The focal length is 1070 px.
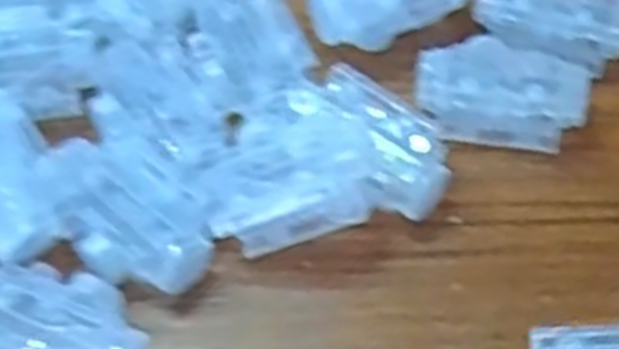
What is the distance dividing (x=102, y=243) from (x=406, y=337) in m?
0.115

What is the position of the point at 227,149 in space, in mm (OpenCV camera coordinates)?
(-32, -10, 421)

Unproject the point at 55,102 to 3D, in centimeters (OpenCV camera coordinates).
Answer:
(-10.1, -2.9, 43.4)

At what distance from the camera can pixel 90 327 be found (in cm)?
37.0

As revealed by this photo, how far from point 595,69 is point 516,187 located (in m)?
0.070

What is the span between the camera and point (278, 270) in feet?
1.364

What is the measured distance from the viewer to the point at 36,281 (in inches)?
15.19

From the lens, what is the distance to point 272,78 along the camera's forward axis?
43.9 cm

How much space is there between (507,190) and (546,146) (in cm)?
2.7

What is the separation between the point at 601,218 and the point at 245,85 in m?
0.154

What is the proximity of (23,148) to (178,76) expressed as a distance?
0.232ft

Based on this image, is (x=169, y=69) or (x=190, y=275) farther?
(x=169, y=69)

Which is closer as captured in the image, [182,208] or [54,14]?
[182,208]

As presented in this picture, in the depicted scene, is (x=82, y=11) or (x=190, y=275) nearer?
(x=190, y=275)

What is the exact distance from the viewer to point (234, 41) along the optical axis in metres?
0.448

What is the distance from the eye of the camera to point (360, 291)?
40.2cm

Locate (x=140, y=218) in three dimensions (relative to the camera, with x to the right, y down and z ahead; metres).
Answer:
(-0.061, 0.016, 0.397)

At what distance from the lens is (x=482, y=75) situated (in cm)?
43.5

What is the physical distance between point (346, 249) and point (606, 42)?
14.6 cm

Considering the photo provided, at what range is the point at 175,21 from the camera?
464 mm

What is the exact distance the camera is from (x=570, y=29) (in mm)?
447
